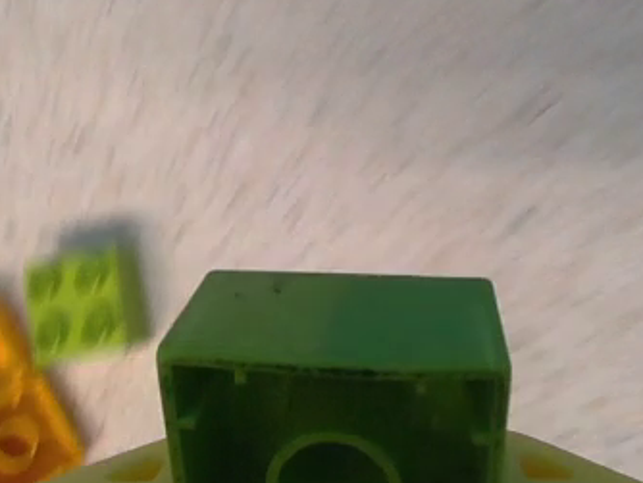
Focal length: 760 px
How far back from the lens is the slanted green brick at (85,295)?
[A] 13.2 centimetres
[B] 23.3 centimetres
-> B
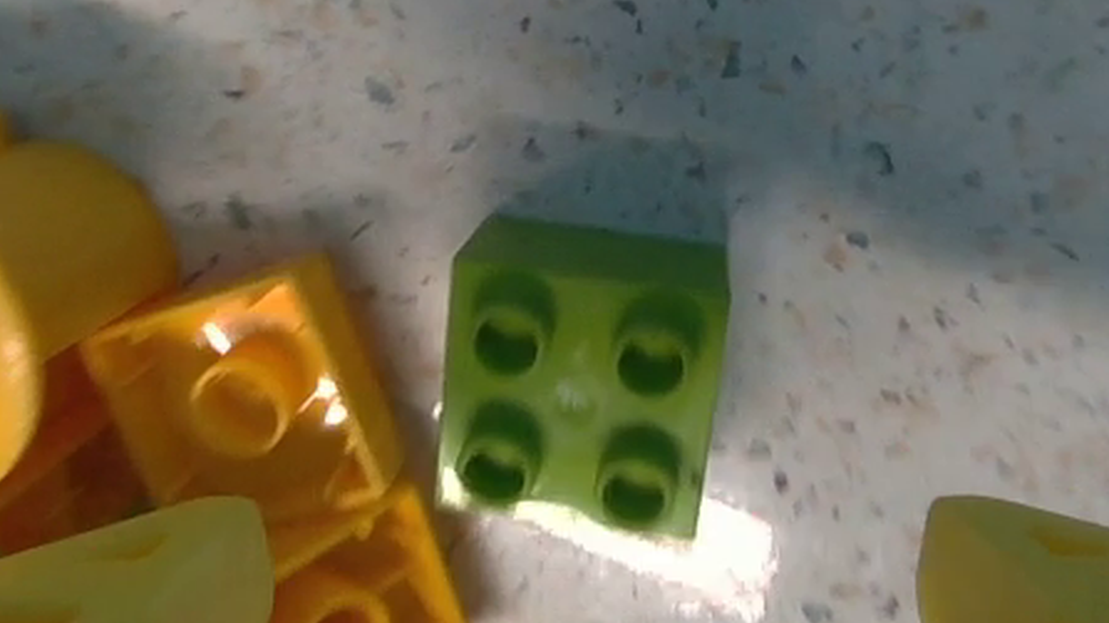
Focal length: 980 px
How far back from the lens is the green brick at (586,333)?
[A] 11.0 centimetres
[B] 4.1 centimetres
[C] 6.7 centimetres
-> A
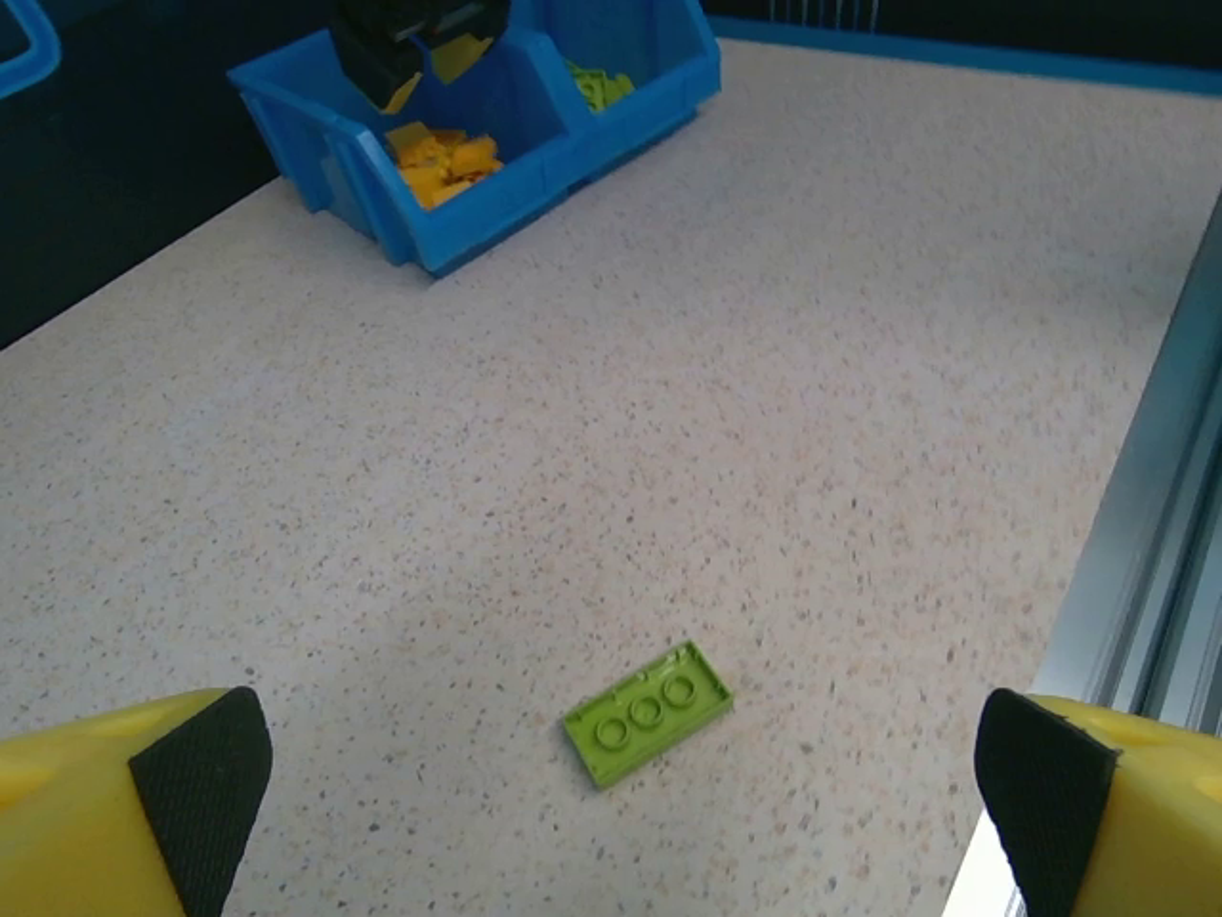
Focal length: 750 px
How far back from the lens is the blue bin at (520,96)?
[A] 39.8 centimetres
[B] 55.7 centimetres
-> B
